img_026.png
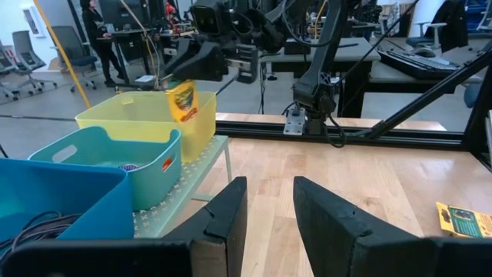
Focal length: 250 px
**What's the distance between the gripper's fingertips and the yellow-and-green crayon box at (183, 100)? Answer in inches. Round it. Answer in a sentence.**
Distance from the claw tips to the yellow-and-green crayon box at (183, 100) is estimated at 11 in.

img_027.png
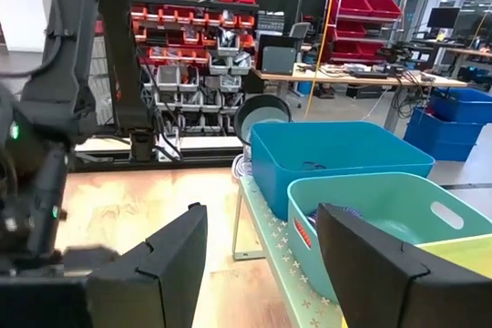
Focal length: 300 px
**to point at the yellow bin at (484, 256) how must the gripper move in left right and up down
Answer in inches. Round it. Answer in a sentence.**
Pointing the fingers straight at the yellow bin at (484, 256) calls for a shift of 7 in to the right and 3 in down.

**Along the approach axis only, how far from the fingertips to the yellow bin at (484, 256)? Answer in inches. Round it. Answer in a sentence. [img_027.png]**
The fingertips would draw even with the yellow bin at (484, 256) after a forward move of 3 in.

